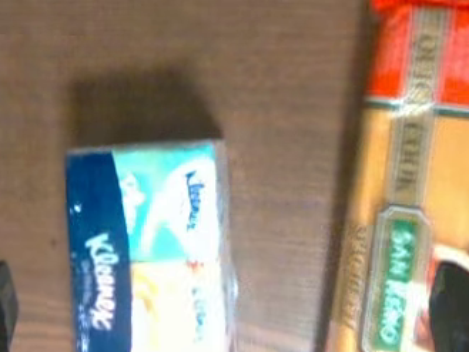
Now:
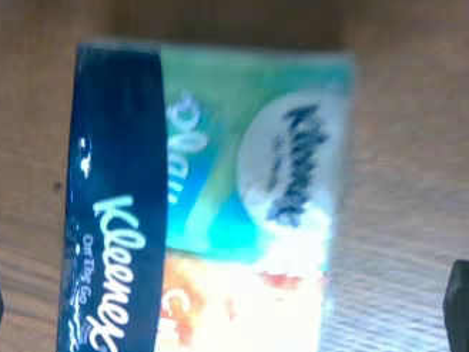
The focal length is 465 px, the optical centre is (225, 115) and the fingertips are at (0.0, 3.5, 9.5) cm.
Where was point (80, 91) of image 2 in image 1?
[70, 179]
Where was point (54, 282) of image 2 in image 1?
[61, 310]
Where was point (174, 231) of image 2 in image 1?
[133, 250]
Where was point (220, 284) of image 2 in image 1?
[162, 275]
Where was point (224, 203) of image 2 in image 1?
[158, 229]
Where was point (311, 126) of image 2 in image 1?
[197, 179]
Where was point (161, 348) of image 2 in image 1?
[136, 317]
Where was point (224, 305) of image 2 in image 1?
[167, 286]
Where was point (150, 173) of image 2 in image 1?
[115, 219]
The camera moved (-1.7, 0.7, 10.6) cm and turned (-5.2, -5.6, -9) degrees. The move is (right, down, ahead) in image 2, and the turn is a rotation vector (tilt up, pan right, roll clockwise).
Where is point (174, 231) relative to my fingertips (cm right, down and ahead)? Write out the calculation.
In image 1: (133, 250)
Lens distortion: small
Without the rotation = (133, 250) rotated by (5.2, 5.6, 9) degrees = (165, 192)
Disparity in y = 192 − 231 = -39 px
Pixels from centre = 192 − 115 = 77 px
Depth = (focal length × move down − pixels from centre × move ahead) ÷ disparity = (465 × 0.7 − 77 × 10.6) ÷ (-39) = (325.5 − 816.2) ÷ (-39) = -490.7 ÷ (-39) = 12.6 cm
Right of the camera = (x − centre x) × depth ÷ focal length = (174 − 225) × 12.6 ÷ 465 = -1.4 cm
Down from the camera = (y − centre y) × depth ÷ focal length = (231 − 115) × 12.6 ÷ 465 = 3.1 cm
From the fingertips = (right, down, depth) − fingertips = (-1.4, 3.1, 12.6) − (0.0, 3.5, 9.5) = (-1.4, -0.4, 3.1) cm
Between the fingers? no
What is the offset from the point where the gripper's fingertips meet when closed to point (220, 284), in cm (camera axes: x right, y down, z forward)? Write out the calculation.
In image 1: (162, 275)
Lens distortion: small
Without the rotation = (162, 275) rotated by (5.2, 5.6, 9) degrees = (189, 220)
Disparity in y = 220 − 284 = -64 px
Pixels from centre = 220 − 115 = 105 px
Depth = (focal length × move down − pixels from centre × move ahead) ÷ disparity = (465 × 0.7 − 105 × 10.6) ÷ (-64) = (325.5 − 1113) ÷ (-64) = -787.5 ÷ (-64) = 12.3 cm
Right of the camera = (x − centre x) × depth ÷ focal length = (220 − 225) × 12.3 ÷ 465 = -0.1 cm
Down from the camera = (y − centre y) × depth ÷ focal length = (284 − 115) × 12.3 ÷ 465 = 4.5 cm
From the fingertips = (right, down, depth) − fingertips = (-0.1, 4.5, 12.3) − (0.0, 3.5, 9.5) = (-0.1, 1.0, 2.8) cm
Between the fingers? no
